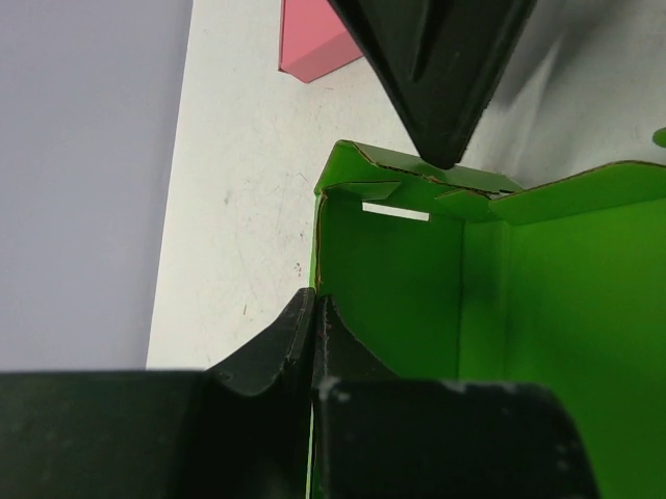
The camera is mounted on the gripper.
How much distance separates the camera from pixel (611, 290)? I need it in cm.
13.1 cm.
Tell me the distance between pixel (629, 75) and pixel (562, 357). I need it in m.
0.101 m.
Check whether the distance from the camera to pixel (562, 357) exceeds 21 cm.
Nope.
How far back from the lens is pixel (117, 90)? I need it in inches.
23.9 in.
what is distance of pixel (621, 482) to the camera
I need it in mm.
127 mm.
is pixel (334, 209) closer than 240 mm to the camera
Yep.
